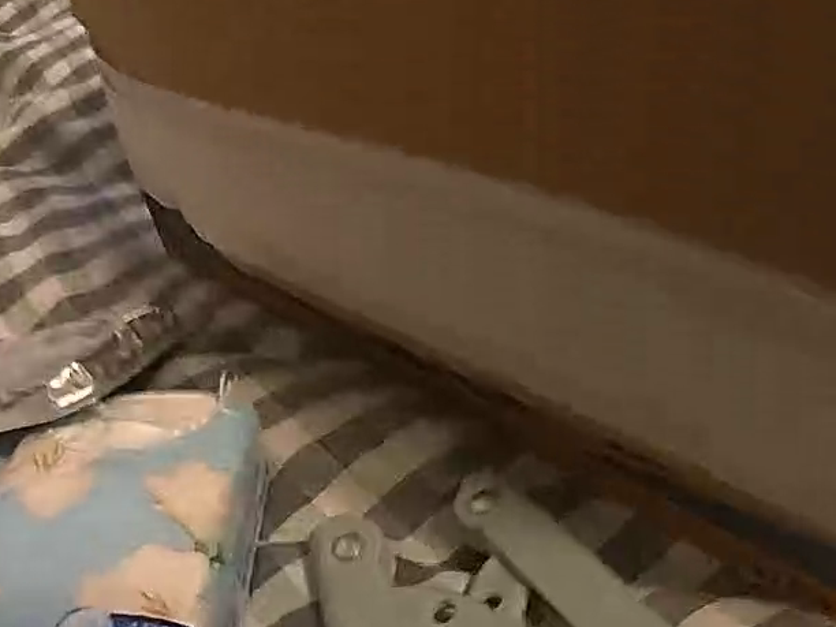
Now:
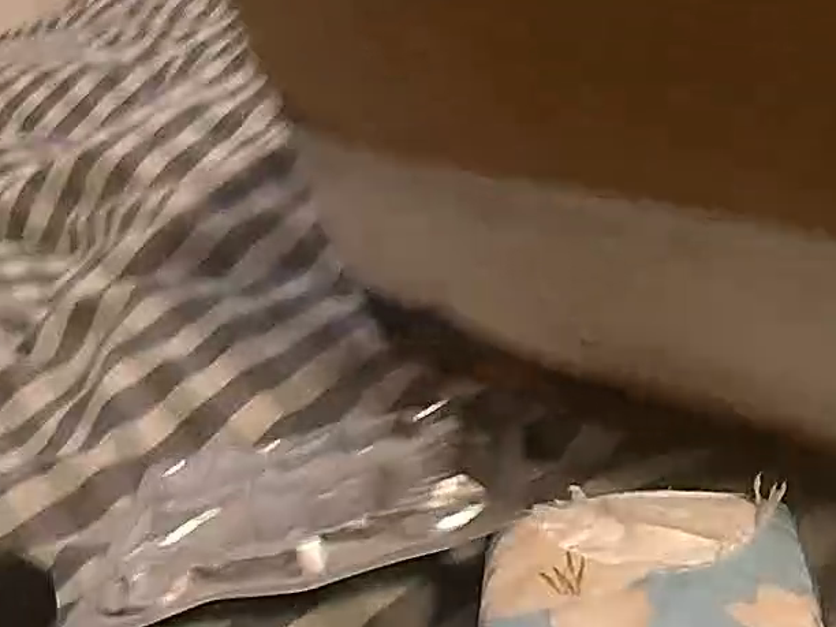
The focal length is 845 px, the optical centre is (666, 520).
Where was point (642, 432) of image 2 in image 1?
[322, 336]
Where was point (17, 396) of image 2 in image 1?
out of view
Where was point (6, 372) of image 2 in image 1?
out of view
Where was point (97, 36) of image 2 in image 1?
out of view
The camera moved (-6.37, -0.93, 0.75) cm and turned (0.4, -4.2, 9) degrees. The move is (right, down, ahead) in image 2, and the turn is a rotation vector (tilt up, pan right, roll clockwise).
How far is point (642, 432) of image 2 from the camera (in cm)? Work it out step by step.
Match in image 1: (322, 336)
Lens distortion: too large to triangulate
Estimated depth ~ 16.3 cm
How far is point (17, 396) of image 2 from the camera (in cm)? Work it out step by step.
Match in image 1: out of view, so can't triangulate
Estimated depth ~ 18.5 cm
